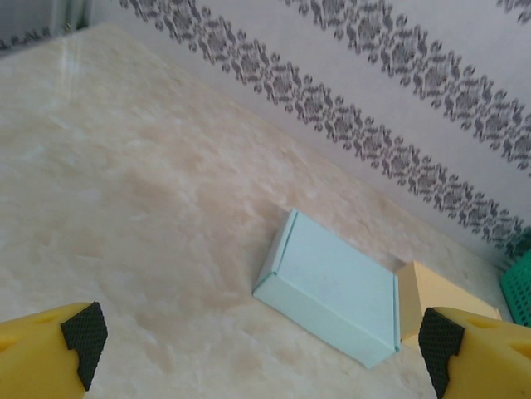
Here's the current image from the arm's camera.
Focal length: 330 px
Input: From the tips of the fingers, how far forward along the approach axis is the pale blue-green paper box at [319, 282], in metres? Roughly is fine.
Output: 0.19
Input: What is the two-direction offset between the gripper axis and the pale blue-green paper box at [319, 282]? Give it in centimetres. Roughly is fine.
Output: right 6, down 14
